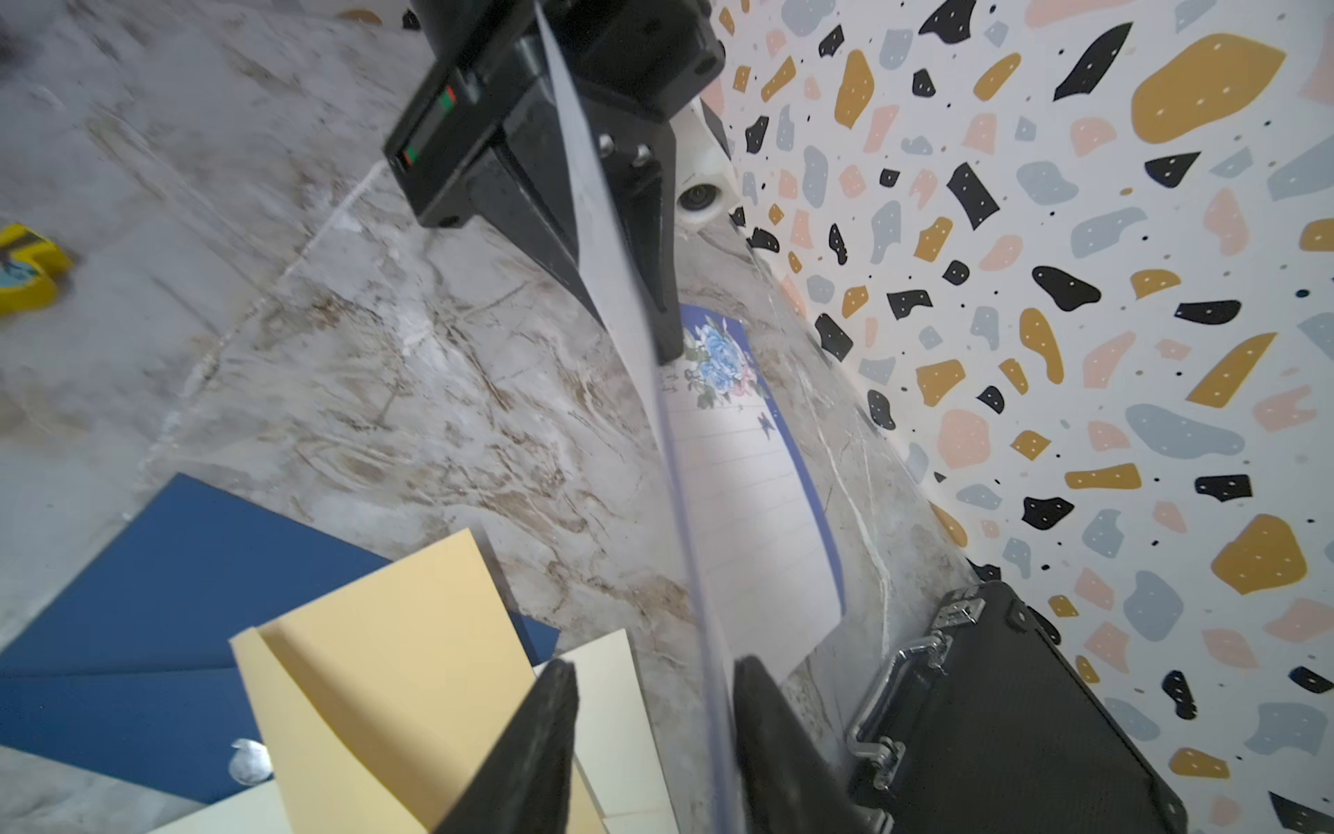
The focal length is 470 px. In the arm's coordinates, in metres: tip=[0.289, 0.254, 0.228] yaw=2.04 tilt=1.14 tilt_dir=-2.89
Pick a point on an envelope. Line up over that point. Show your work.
Envelope: pixel (386, 675)
Spot straight below the gripper: (493, 739)
Error right in the picture ≈ -0.059 m
Error up in the picture ≈ 0.022 m
Picture right, in the arm's axes = (cos(yaw), sin(yaw)) = (cos(2.04), sin(2.04)) = (-0.452, 0.892)
Picture up, in the arm's axes = (-sin(yaw), cos(yaw)) = (-0.892, -0.452)
Move = error right × picture right + error up × picture up = -0.059 × (-0.452, 0.892) + 0.022 × (-0.892, -0.452) = (0.007, -0.063) m
Goal = tip + move = (0.289, 0.254) + (0.007, -0.063) = (0.296, 0.191) m
Length of the move = √(0.007² + (-0.063)²) = 0.063 m
Lined up already (within 0.02 m)? 0.063 ≥ 0.02, so no
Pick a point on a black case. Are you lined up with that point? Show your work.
Black case: pixel (1021, 759)
Spot straight below the gripper: (493, 739)
Error right in the picture ≈ 0.343 m
Error up in the picture ≈ -0.002 m
Picture right, in the arm's axes = (cos(yaw), sin(yaw)) = (cos(2.04), sin(2.04)) = (-0.452, 0.892)
Picture up, in the arm's axes = (-sin(yaw), cos(yaw)) = (-0.892, -0.452)
Move = error right × picture right + error up × picture up = 0.343 × (-0.452, 0.892) + (-0.002) × (-0.892, -0.452) = (-0.153, 0.307) m
Goal = tip + move = (0.289, 0.254) + (-0.153, 0.307) = (0.136, 0.561) m
Length of the move = √((-0.153)² + 0.307²) = 0.343 m
Lined up (within 0.02 m)? 0.343 ≥ 0.02, so no
